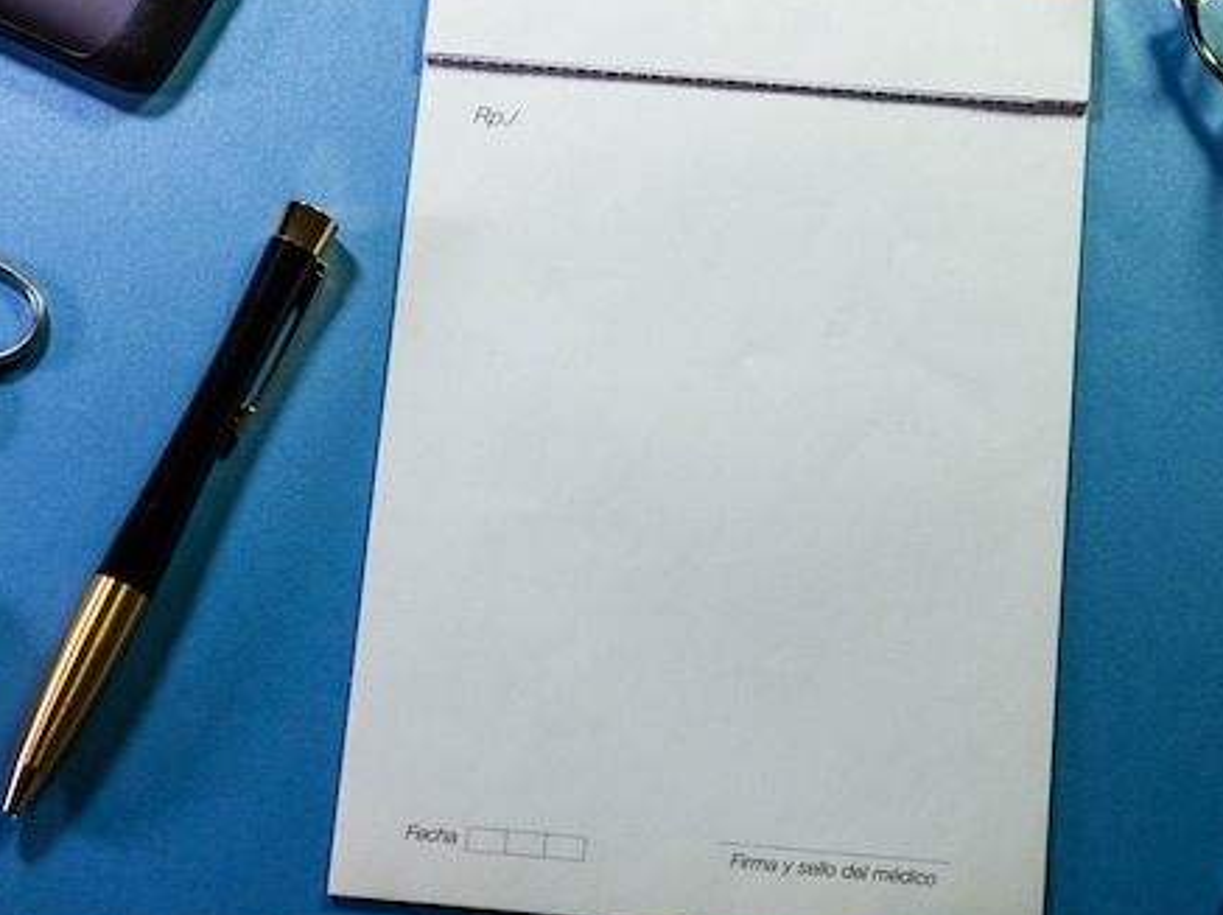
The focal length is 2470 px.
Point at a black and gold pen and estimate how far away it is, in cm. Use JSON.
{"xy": [172, 493], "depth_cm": 48.8}
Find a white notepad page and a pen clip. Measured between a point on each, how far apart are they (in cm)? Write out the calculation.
White notepad page: at (726, 446), depth ≈ 49.7 cm
Pen clip: at (272, 365), depth ≈ 49.8 cm
Offset in the image plane ≈ 9.3 cm
Depth offset = 49.8 - 49.7 = 0.1 cm
Total distance = √(offset in the image plane² + depth offset²) = √(9.3² + 0.1²) = 9.3 cm
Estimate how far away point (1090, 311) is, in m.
0.500
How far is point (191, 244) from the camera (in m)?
0.503
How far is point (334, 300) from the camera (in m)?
0.502
